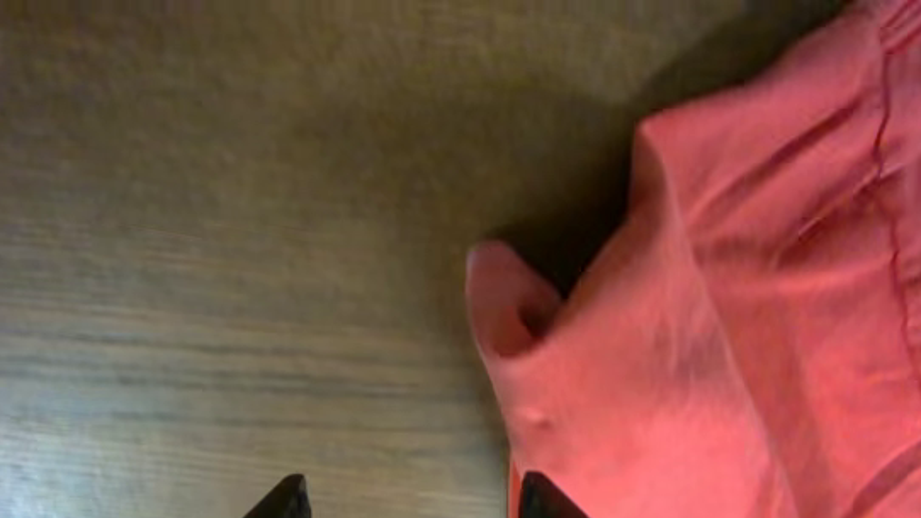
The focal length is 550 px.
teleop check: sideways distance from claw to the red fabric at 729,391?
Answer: Just about 0.082m to the right.
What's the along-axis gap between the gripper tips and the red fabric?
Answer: Something like 0.049m.
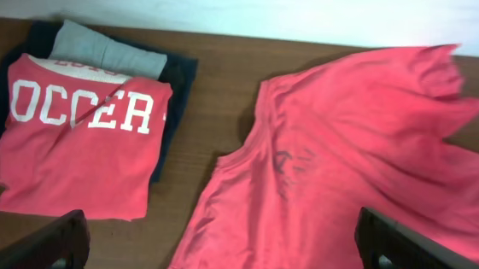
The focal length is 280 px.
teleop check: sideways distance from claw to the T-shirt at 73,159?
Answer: Just about 0.186m to the left.
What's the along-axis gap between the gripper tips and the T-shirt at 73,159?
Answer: Something like 0.216m.
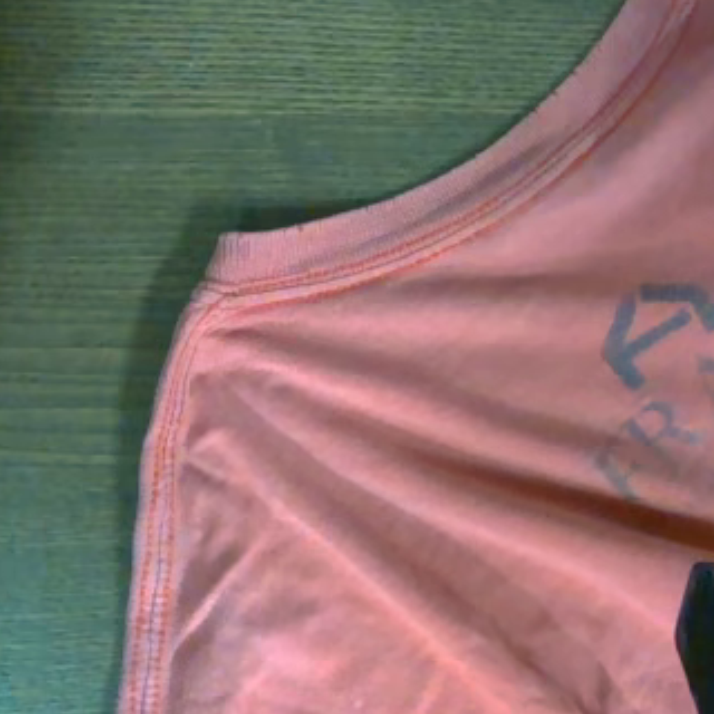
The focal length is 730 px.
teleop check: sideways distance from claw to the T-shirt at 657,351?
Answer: Just about 0.105m to the right.
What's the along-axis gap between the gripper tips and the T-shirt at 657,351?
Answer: Something like 0.139m.
